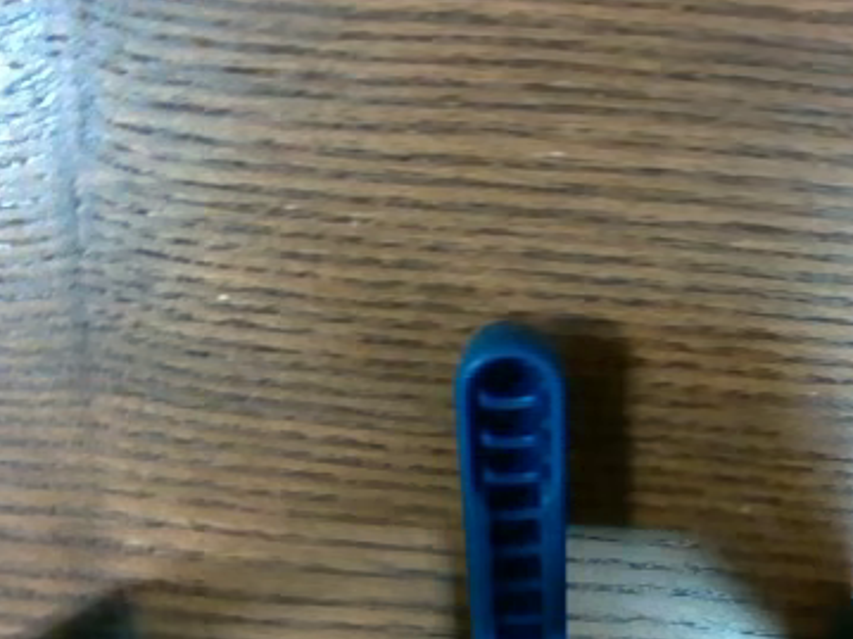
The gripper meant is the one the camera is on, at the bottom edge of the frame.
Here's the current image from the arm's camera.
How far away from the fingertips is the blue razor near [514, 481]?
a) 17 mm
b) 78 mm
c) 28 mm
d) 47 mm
c)

